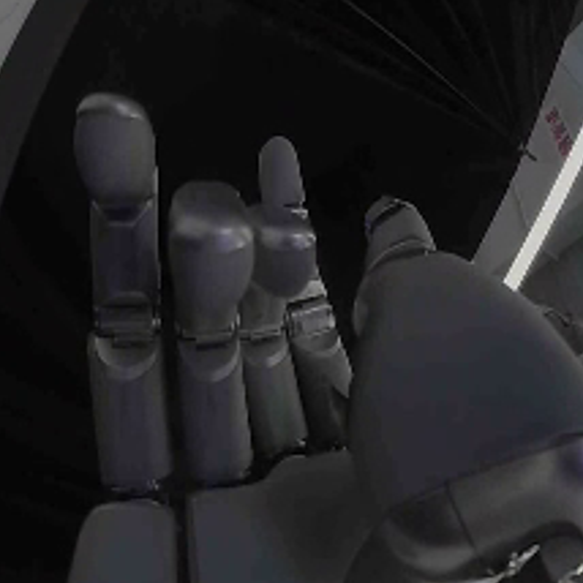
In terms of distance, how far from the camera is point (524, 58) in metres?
0.933

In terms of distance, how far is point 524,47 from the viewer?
907mm

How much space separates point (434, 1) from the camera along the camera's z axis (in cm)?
76.5

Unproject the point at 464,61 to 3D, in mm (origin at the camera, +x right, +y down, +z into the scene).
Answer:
(489, -535, 891)

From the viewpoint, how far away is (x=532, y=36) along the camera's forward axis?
2.937ft

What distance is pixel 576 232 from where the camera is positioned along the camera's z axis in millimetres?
1910

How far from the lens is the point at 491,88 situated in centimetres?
96.7

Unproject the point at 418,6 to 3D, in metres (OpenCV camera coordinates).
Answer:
(0.300, -0.573, 0.765)

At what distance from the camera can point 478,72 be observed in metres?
0.925

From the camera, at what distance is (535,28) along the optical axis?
87.7cm

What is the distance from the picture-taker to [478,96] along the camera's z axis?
0.976 m

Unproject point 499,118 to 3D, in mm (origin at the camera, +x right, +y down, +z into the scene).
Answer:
(697, -466, 1044)
